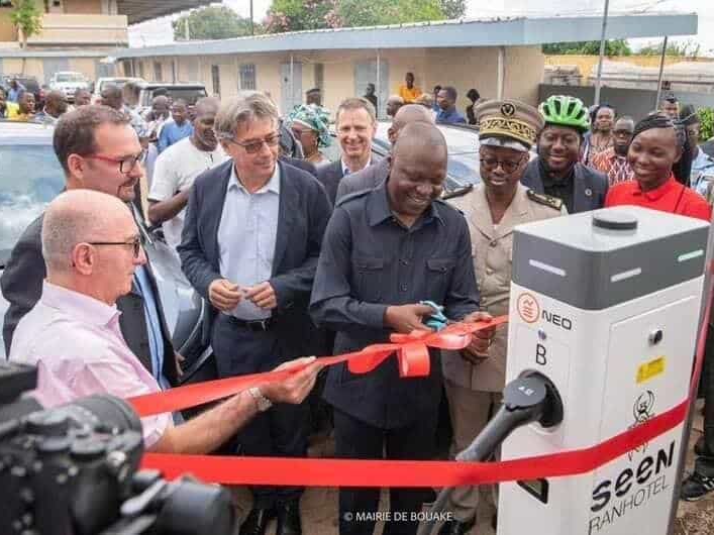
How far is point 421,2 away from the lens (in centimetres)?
5555

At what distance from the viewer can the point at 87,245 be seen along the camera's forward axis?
190 cm

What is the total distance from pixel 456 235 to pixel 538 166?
1.25 metres

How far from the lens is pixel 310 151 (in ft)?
17.4

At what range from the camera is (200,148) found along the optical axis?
5128mm

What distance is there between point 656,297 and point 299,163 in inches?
113

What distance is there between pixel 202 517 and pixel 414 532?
2182 mm

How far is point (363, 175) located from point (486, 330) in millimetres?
1344

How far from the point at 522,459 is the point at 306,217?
5.55 ft

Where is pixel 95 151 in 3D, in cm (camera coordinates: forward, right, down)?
(271, -106, -47)

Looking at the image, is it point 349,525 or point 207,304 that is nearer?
point 349,525

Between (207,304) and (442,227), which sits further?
(207,304)

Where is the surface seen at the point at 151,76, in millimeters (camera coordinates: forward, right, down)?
(37183, -11427, -10667)

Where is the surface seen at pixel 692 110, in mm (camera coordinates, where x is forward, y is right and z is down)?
(8045, 4052, -1898)

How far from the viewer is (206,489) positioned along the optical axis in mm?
960

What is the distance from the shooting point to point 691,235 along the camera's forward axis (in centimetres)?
176

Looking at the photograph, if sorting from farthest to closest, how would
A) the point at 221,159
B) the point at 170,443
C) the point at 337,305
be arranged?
the point at 221,159 > the point at 337,305 > the point at 170,443

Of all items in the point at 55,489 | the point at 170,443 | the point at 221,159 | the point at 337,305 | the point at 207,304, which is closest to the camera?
the point at 55,489

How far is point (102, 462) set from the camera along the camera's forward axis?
868 mm

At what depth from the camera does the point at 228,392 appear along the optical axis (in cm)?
212

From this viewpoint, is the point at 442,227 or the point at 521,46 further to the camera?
the point at 521,46

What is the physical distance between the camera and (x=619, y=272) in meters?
1.60

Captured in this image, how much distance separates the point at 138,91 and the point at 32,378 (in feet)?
54.4
